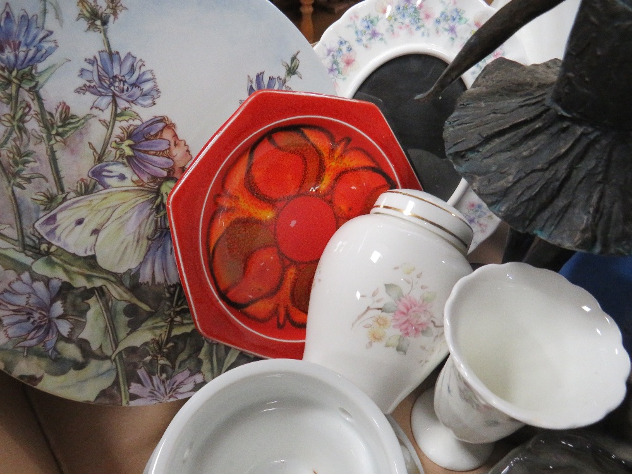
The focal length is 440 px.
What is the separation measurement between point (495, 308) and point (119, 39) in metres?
0.33

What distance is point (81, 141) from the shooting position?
331 millimetres

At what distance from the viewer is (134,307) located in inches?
14.0

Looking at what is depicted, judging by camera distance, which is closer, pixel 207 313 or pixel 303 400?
pixel 303 400

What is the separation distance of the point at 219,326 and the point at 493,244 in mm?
302

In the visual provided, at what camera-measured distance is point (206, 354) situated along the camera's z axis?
0.38 m

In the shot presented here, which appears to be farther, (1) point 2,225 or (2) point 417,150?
(2) point 417,150

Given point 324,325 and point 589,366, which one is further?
point 324,325

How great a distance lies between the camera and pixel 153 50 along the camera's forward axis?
13.4 inches

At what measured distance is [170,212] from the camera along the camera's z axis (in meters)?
0.32

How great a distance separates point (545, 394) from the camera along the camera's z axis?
253 millimetres

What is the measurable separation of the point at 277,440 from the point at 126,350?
0.48 feet

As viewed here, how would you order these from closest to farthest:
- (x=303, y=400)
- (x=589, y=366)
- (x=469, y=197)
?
(x=589, y=366) → (x=303, y=400) → (x=469, y=197)

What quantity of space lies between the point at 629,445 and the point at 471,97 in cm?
21

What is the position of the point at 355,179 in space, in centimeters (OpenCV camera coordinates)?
(4, -5, 39)

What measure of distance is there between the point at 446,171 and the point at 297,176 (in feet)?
0.51

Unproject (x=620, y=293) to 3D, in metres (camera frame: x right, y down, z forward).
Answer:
(0.19, 0.04, 0.28)

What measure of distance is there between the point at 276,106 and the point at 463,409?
258mm

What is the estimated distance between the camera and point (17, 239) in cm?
31

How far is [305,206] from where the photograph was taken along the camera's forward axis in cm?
38

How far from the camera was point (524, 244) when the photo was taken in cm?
31

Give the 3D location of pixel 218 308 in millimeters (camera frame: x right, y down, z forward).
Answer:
(-80, 59, 360)

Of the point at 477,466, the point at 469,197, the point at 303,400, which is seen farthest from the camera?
the point at 469,197
